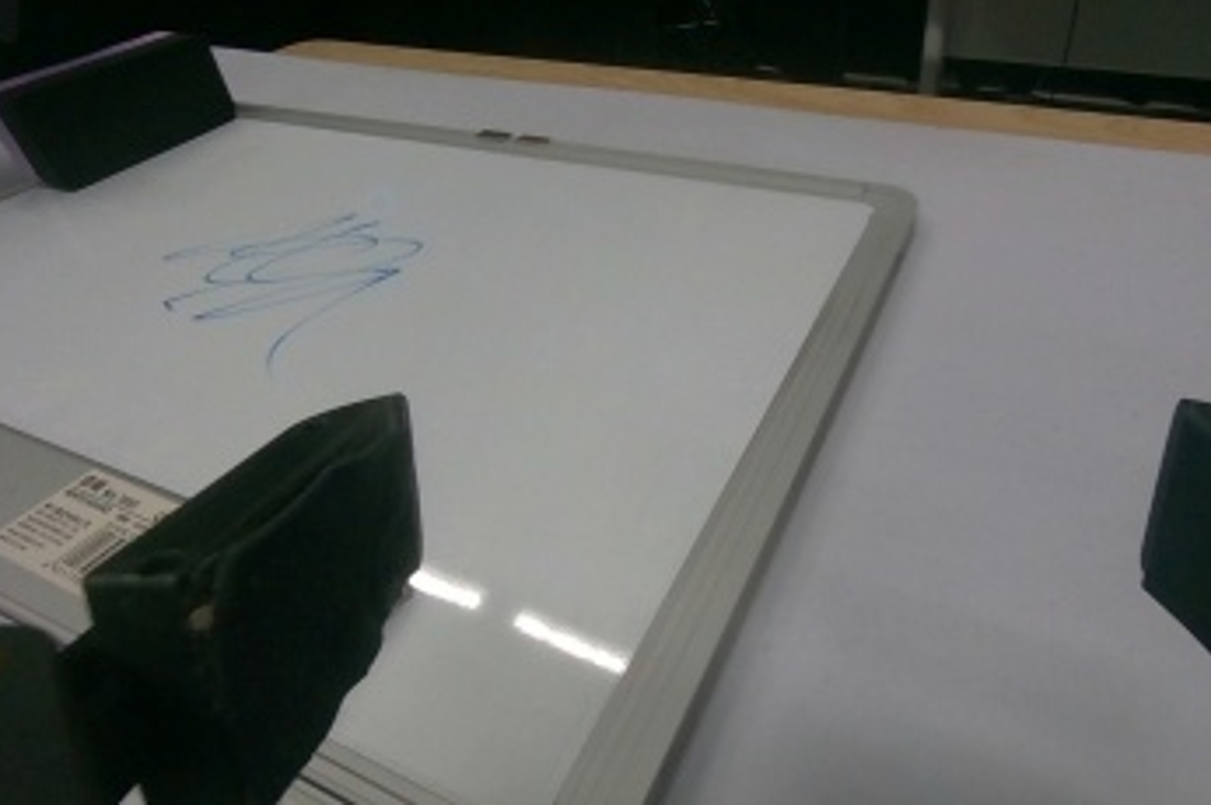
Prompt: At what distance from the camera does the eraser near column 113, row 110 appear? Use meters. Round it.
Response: 0.40 meters

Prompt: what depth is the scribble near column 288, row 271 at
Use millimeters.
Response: 315 millimeters

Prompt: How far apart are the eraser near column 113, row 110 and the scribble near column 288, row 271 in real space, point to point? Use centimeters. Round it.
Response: 19 centimeters

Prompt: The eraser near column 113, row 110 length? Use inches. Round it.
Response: 4 inches

